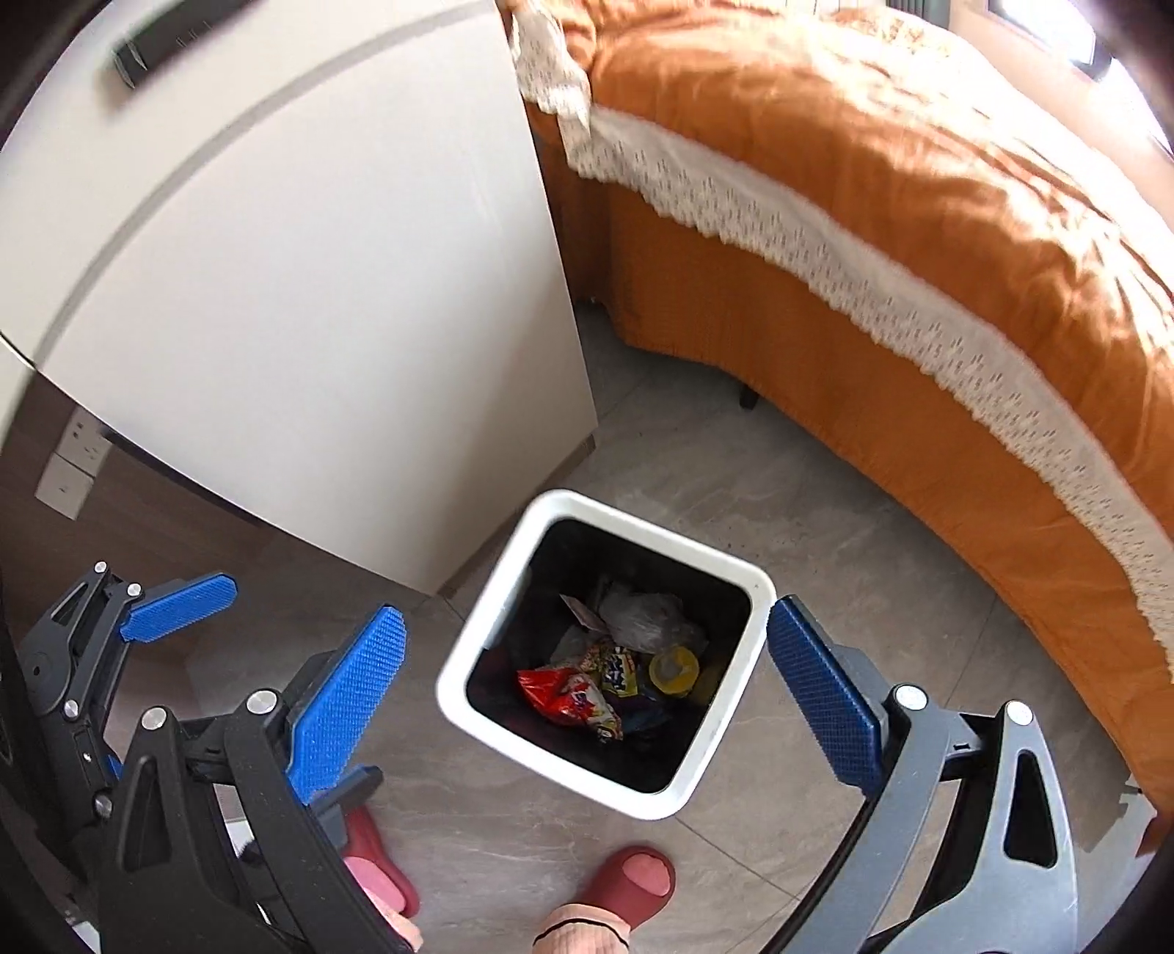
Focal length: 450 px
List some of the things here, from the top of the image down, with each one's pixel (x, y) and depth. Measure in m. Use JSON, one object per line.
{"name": "white cabinet", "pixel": [350, 324], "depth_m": 0.250}
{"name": "white trash bin", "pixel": [564, 541], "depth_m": 0.406}
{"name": "clear plastic bag", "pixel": [651, 624], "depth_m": 0.461}
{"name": "yellow plastic cup", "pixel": [675, 671], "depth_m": 0.479}
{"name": "red snack wrapper", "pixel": [563, 696], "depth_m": 0.421}

